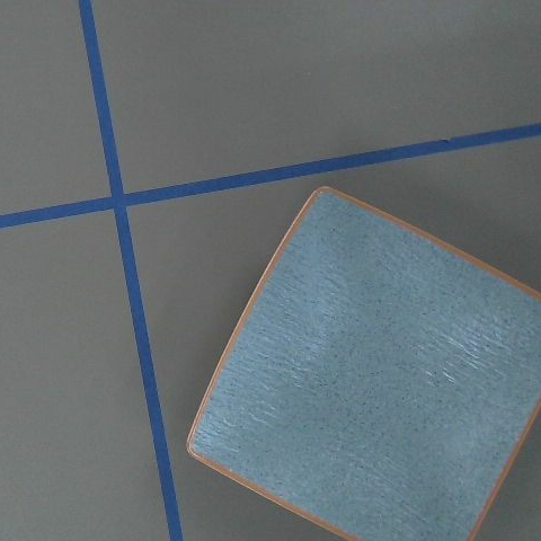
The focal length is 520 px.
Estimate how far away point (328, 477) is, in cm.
36.6
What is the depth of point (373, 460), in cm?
36.6
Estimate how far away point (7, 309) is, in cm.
42.3
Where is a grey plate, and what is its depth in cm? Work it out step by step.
Position in the image: (374, 372)
Edges: (311, 521), (449, 245)
Size in the image = sqrt((449 - 311)^2 + (521 - 245)^2) = 309 px
Physical size ≈ 21.4 cm
Distance from the camera = focal length * physical size / size in the image = 520 * 21.4 / 309 = 36.0 cm
